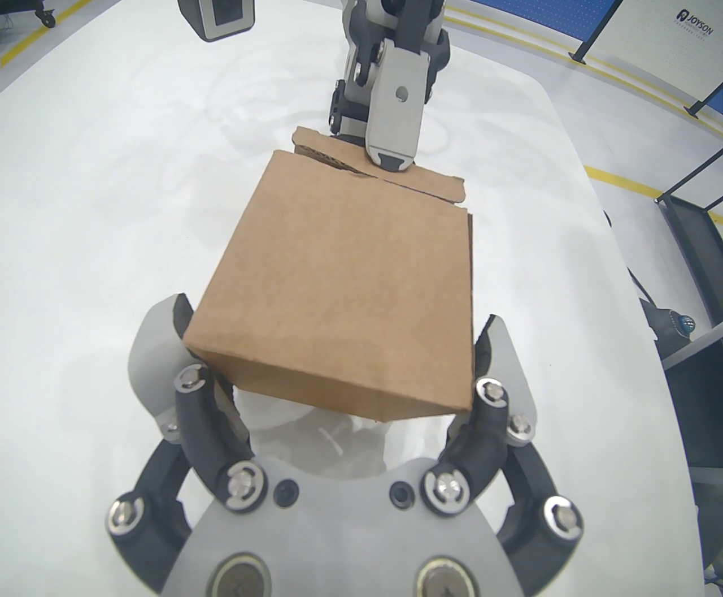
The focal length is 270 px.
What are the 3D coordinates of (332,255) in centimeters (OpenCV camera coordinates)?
(-0.4, -1.5, 8.7)

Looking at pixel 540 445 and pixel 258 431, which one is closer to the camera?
pixel 258 431

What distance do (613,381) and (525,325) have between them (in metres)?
0.08

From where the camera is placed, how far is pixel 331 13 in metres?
0.34

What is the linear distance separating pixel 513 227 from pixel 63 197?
1.122 feet

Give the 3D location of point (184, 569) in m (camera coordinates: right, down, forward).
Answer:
(-0.030, 0.049, 0.045)

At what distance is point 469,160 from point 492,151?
4.1cm

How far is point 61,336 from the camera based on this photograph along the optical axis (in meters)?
0.13

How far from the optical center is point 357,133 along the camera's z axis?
0.16 m

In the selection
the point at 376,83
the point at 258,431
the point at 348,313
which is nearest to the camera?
the point at 348,313

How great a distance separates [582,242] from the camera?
0.809ft

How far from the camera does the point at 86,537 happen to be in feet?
0.33

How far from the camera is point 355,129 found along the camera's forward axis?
0.16 m

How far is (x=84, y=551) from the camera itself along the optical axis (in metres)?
0.10

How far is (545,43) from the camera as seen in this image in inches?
86.61

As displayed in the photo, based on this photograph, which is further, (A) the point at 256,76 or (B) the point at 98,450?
(A) the point at 256,76

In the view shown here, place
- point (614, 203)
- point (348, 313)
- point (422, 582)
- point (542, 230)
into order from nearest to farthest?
point (422, 582), point (348, 313), point (542, 230), point (614, 203)

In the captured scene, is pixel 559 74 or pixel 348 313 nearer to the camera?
pixel 348 313

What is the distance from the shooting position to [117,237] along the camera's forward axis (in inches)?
6.26

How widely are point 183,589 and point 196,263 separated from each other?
15.4 cm

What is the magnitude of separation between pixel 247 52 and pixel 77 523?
1.295ft

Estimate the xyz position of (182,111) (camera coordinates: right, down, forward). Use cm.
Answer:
(-13.6, -16.0, 21.5)

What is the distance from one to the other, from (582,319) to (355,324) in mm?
224
